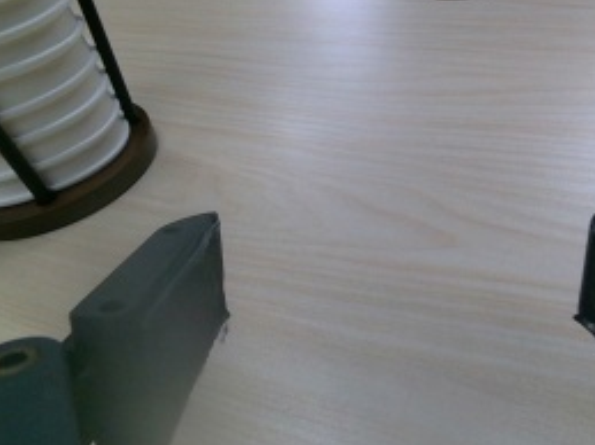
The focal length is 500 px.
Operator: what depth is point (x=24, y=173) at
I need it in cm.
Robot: Approx. 22.1 cm
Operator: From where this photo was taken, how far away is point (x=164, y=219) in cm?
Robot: Approx. 23.0 cm
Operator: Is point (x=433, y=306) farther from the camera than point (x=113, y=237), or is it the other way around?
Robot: Point (x=113, y=237)
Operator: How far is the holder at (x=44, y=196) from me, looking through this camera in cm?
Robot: Approx. 23.0 cm
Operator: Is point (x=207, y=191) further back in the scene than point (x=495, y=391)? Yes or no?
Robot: Yes
